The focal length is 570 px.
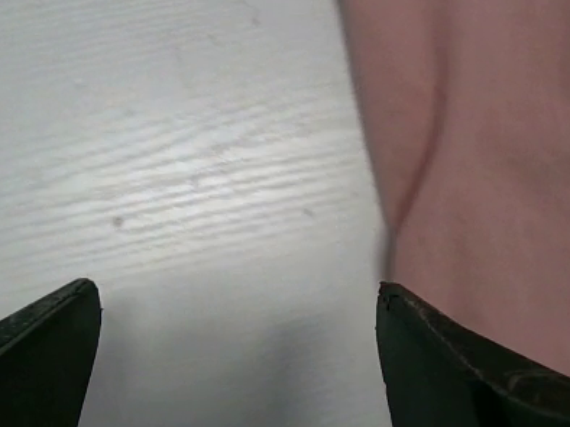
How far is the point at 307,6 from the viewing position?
0.22m

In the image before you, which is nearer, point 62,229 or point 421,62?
point 62,229

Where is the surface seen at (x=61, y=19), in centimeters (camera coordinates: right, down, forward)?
(-7.9, -6.9, 19.9)

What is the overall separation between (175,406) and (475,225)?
12.5 centimetres

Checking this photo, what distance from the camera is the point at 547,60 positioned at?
0.23 meters

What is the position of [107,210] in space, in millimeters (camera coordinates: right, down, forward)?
(-62, -1, 195)

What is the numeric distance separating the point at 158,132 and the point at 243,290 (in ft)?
0.21

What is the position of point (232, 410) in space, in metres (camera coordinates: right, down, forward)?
(-0.018, 0.069, 0.195)

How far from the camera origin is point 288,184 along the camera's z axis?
20.8cm

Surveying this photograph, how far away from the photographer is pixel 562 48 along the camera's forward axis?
22.8 centimetres

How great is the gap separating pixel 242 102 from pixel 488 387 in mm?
151

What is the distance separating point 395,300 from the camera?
12.9cm

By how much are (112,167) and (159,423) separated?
90 mm

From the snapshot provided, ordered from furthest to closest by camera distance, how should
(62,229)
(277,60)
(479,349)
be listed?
(277,60) → (62,229) → (479,349)

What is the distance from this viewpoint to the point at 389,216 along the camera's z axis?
0.696ft

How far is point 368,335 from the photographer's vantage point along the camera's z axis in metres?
0.21

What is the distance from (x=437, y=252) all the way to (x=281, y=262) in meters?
0.06

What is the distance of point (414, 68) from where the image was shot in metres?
0.21

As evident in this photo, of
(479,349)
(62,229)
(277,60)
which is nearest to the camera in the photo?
(479,349)

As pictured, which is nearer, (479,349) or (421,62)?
(479,349)

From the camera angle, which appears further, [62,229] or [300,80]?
[300,80]

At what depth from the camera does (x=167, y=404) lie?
0.19m

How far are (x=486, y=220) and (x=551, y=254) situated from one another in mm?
31
